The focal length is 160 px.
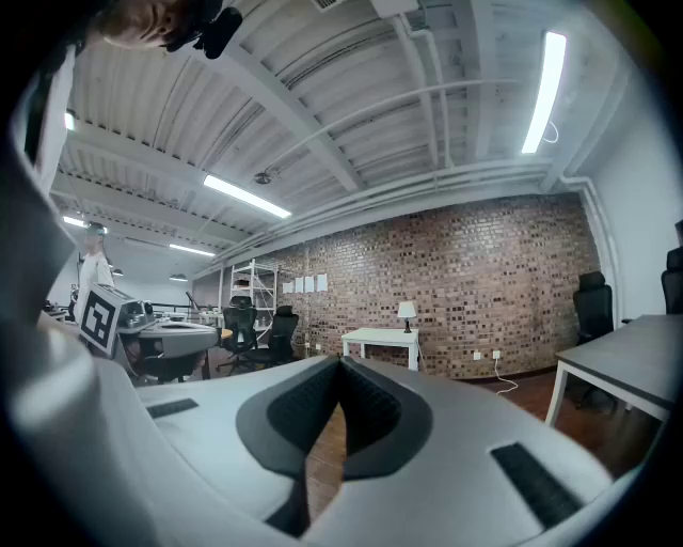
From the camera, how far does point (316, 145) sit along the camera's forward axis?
131.6 centimetres

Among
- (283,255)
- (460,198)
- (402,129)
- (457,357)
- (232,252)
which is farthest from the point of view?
(232,252)

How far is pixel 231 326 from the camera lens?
203.7 centimetres

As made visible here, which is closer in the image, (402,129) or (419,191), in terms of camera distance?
(402,129)

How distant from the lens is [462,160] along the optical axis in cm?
160.4

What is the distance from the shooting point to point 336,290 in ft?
8.384

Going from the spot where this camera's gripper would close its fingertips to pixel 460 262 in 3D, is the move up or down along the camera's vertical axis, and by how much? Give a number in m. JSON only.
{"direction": "up", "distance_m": 0.190}

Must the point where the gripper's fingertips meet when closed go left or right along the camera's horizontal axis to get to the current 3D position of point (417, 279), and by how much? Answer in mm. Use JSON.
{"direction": "right", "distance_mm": 1014}

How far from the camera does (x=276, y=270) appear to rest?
3345mm

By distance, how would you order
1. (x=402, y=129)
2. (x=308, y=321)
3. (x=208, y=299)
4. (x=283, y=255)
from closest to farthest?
(x=402, y=129) → (x=308, y=321) → (x=283, y=255) → (x=208, y=299)

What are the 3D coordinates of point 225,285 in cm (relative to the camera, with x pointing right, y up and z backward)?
(-371.4, -40.5, -458.0)

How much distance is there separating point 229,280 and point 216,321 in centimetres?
131.3

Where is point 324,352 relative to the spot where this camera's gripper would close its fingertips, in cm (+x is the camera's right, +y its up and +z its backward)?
(-24.2, -124.3, -238.0)

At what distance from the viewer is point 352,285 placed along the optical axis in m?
2.422

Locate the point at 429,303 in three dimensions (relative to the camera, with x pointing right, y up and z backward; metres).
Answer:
(1.122, -0.385, -1.850)

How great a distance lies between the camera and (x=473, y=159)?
4.412ft

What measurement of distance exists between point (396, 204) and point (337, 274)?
1402mm

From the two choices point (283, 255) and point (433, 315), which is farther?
point (283, 255)

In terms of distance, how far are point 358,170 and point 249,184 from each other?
1645 mm

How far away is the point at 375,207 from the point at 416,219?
26.29 inches

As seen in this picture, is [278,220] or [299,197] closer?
[299,197]

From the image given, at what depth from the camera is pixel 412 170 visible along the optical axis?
1930mm

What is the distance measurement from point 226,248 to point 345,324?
4.475 m

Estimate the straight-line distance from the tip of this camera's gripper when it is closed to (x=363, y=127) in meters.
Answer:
2.041

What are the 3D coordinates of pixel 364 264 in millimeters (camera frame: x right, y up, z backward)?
(363, 133, -2375)

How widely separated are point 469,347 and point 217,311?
18.942 ft

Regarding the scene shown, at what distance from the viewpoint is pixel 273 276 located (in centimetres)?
339.0
